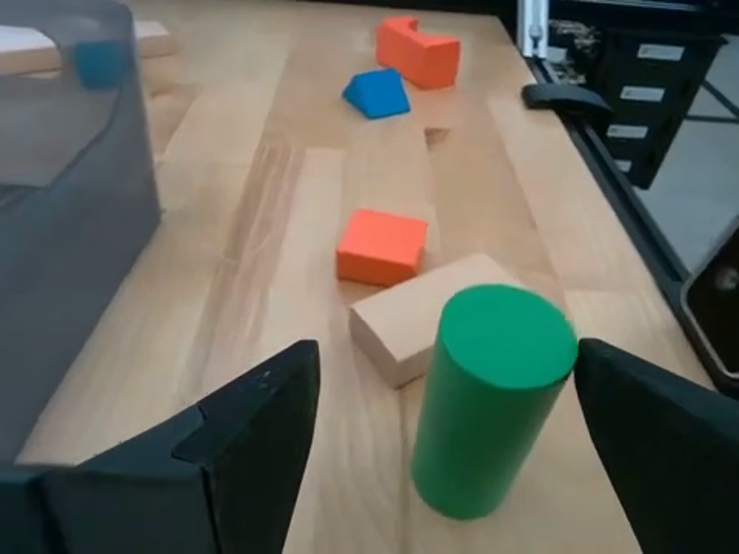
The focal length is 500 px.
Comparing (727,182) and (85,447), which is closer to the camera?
(85,447)

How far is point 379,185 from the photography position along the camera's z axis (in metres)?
0.250

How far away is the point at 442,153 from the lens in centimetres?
27.7

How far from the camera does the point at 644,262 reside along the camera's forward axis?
0.706ft

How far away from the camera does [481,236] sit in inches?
8.81

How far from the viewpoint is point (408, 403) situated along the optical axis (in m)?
0.158

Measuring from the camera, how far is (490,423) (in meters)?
0.102

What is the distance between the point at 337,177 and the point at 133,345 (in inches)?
5.02

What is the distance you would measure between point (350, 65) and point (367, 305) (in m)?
0.255

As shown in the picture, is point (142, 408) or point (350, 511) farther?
point (142, 408)

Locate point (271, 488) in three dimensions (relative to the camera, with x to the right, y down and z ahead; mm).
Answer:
(-15, 33, 79)

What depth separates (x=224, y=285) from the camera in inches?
7.65

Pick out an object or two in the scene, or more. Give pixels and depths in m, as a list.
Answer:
- green cylinder block [490,402]: 0.098 m
- blue block [376,94]: 0.303 m
- tan block [416,327]: 0.165 m
- red-orange arch [417,50]: 0.329 m
- red-orange block [381,245]: 0.193 m

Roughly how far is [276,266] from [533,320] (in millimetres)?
122

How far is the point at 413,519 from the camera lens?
5.20 inches

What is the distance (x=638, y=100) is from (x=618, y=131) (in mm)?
37

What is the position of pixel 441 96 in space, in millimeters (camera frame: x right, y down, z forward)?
(48, -121, 333)

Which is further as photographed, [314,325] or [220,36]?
[220,36]
